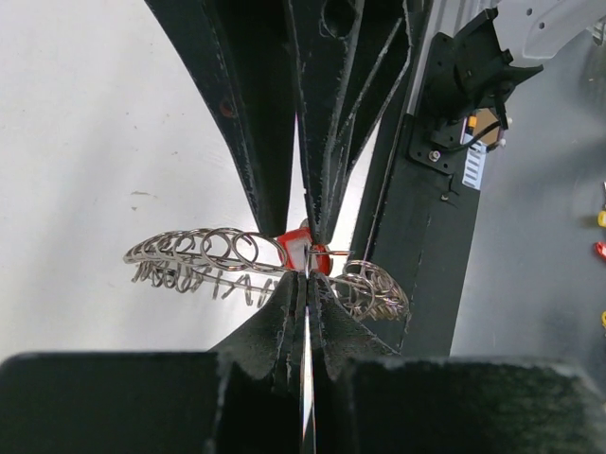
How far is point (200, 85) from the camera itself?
126 mm

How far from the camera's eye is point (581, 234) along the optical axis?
1.918ft

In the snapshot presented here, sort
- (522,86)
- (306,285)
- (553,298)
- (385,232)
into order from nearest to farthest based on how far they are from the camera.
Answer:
1. (306,285)
2. (385,232)
3. (553,298)
4. (522,86)

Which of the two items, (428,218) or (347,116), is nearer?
(347,116)

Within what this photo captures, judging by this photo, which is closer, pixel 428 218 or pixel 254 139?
pixel 254 139

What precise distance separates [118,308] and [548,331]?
20.77 inches

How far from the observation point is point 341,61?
10.7 centimetres

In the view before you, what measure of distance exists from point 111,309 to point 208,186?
0.154 m

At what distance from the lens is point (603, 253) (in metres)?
0.584

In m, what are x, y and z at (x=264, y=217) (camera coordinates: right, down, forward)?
(-0.014, -0.004, 0.152)

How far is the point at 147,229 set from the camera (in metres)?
0.415

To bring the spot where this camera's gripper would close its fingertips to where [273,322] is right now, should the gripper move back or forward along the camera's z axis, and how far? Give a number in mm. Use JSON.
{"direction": "back", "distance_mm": 55}

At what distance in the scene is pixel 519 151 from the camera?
57.6cm

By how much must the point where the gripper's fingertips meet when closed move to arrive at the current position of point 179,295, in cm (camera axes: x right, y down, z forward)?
(-12.5, 4.9, 26.3)

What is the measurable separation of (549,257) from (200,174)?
47.7 centimetres

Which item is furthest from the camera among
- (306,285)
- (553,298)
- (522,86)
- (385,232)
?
(522,86)

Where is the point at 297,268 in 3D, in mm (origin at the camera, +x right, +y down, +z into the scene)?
(-2, 16, 159)

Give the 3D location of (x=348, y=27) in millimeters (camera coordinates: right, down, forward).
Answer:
(11, -50, 102)

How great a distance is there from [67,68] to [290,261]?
39.0cm

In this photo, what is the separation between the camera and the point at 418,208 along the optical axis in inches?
20.06

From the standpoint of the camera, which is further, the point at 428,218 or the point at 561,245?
the point at 561,245

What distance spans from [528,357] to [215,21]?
564 millimetres

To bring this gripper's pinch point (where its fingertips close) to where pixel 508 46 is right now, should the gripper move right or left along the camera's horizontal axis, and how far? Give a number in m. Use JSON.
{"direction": "right", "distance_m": 0.200}

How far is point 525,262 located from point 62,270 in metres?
0.548

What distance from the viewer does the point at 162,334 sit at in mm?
402

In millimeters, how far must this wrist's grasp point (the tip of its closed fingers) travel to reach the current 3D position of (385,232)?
355

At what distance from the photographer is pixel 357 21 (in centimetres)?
10.2
